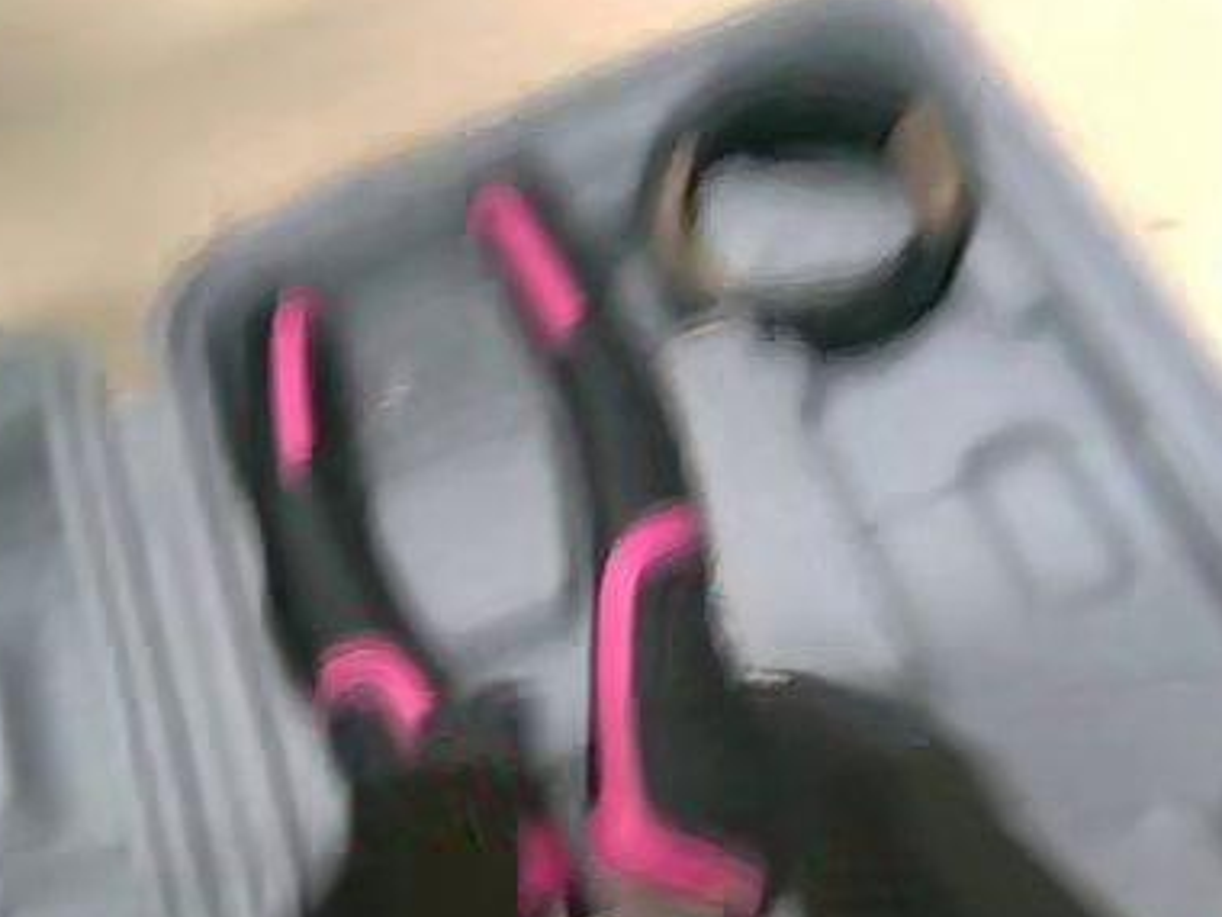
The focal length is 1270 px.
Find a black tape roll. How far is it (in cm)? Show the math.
Location: (779, 114)
Opposite edges: (649, 158), (962, 247)
Apparent span = √((962 − 649)² + (247 − 158)²) = 325 px
Real span ≈ 4.4 cm
Distance = focal length × real span / apparent span = 1270 × 4.4 / 325 = 17.2 cm
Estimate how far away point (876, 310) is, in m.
0.161
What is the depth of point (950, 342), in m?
0.164
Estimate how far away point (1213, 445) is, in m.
0.142
